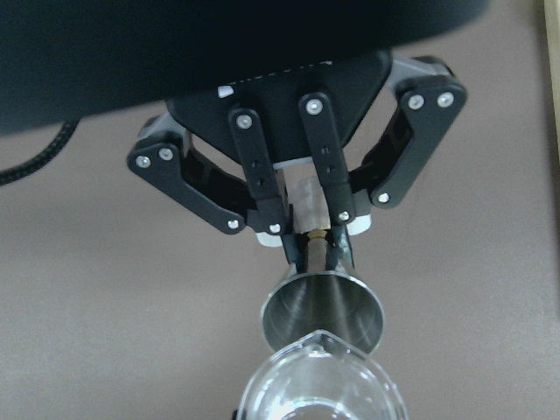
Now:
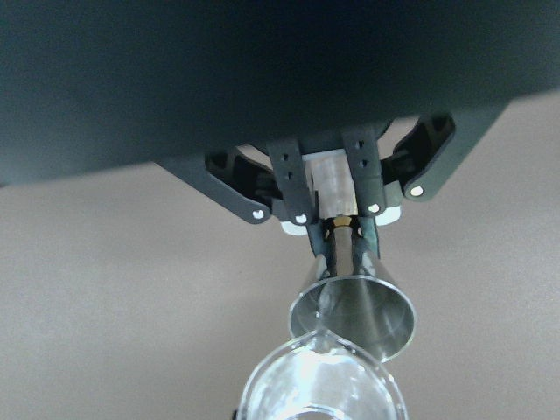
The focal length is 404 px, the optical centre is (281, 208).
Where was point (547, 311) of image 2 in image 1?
[530, 334]
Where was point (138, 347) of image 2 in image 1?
[116, 382]
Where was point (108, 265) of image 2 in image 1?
[88, 296]
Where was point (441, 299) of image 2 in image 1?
[424, 325]
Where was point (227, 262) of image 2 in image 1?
[209, 291]
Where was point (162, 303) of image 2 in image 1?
[142, 334]
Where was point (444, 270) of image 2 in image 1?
[425, 295]
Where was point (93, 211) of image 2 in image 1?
[74, 241]
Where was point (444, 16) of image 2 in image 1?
out of view
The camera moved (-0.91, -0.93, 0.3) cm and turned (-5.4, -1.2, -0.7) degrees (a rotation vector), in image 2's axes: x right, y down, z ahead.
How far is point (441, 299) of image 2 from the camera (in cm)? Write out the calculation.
Same point in image 1: (424, 325)
Lens distortion: small
Without the rotation = (424, 325) rotated by (5.4, 1.2, 0.7) degrees = (429, 287)
Disparity in x = 429 - 441 = -12 px
Pixels from centre = 429 - 281 = 148 px
Depth = (focal length * move right - pixels from centre * move ahead) / disparity = (404 * (-0.91) - 148 * 0.3) / (-12) = (-367.64 - 44.4) / (-12) = -412.04 / (-12) = 34.3 cm
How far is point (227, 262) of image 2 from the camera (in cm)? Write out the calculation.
Same point in image 1: (209, 291)
Lens distortion: small
Without the rotation = (209, 291) rotated by (5.4, 1.2, 0.7) degrees = (218, 251)
Disparity in y = 251 - 262 = -11 px
Pixels from centre = 251 - 208 = 43 px
Depth = (focal length * move down - pixels from centre * move ahead) / disparity = (404 * (-0.93) - 43 * 0.3) / (-11) = (-375.72 - 12.9) / (-11) = -388.62 / (-11) = 35.3 cm
